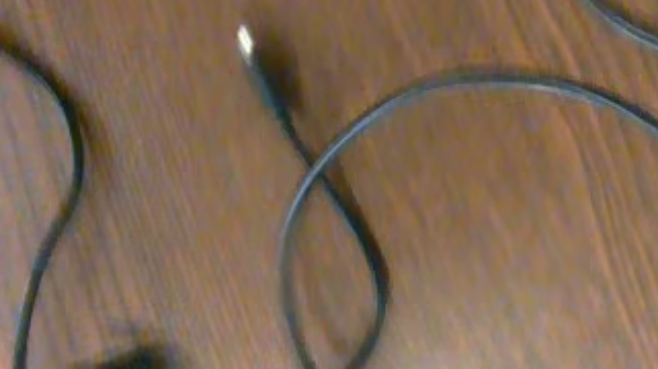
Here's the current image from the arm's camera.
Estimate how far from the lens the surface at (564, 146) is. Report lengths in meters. About 0.183 meters.
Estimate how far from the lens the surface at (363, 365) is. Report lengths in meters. About 0.204 meters.
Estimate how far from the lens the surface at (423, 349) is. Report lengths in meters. About 0.200 meters.
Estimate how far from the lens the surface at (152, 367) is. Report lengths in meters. About 0.091 meters.
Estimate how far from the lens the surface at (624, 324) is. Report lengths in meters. About 0.187 meters.
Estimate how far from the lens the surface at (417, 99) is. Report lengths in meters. About 0.190 meters.
